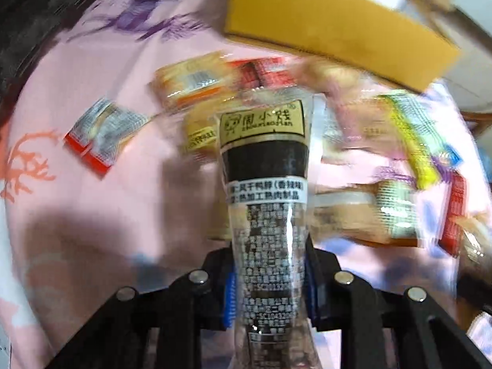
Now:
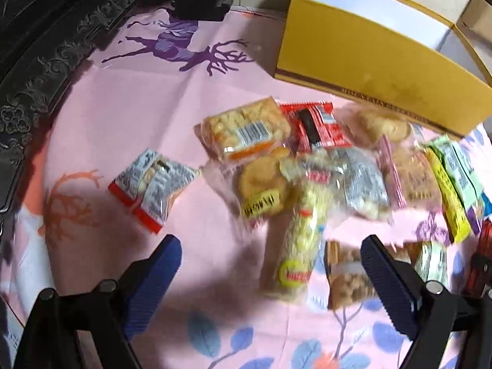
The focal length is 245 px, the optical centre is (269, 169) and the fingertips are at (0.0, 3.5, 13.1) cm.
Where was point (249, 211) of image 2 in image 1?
[192, 144]
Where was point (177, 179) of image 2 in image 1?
[126, 123]
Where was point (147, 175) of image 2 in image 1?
[98, 120]
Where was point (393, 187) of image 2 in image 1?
[345, 125]
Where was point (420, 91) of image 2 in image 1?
[368, 43]
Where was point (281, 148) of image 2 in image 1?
[226, 92]
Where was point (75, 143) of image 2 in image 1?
[38, 106]
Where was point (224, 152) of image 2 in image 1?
[172, 96]
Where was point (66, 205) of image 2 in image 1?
[25, 162]
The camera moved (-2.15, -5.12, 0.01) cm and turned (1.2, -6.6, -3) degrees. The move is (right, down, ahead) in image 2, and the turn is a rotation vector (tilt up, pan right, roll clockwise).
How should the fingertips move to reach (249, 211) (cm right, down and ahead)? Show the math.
Same point in image 1: (192, 144)
Lens distortion: small
Without the rotation = (192, 144) rotated by (-1.2, 6.6, 3) degrees = (223, 147)
Shift in y = 147 − 211 = -64 px
Pixels from centre = 147 − 169 = -22 px
Depth = (focal length × move down − pixels from centre × move ahead) / shift = (245 × (-5.12) − (-22) × 0.01) / (-64) = (-1254.4 − (-0.22)) / (-64) = -1254.18 / (-64) = 19.6 cm
Right of the camera = (x − centre x) × depth / focal length = (249 − 269) × 19.6 / 245 = -1.6 cm
Down from the camera = (y − centre y) × depth / focal length = (211 − 169) × 19.6 / 245 = 3.4 cm
Offset = (right, down, depth) − fingertips = (-1.6, 3.4, 19.6) − (0.0, 3.5, 13.1) = (-1.6, -0.1, 6.5) cm
Would the fingertips close on that exact spot? no
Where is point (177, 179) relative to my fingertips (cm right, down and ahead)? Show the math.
Same point in image 1: (126, 123)
Lens distortion: too large to triangulate
Estimated depth ≈ 19.9 cm
Right of the camera ≈ -7.9 cm
Down from the camera ≈ 0.9 cm
Offset = (right, down, depth) − fingertips = (-7.9, 0.9, 19.9) − (0.0, 3.5, 13.1) = (-7.9, -2.6, 6.8) cm
Would the fingertips close on that exact spot? no
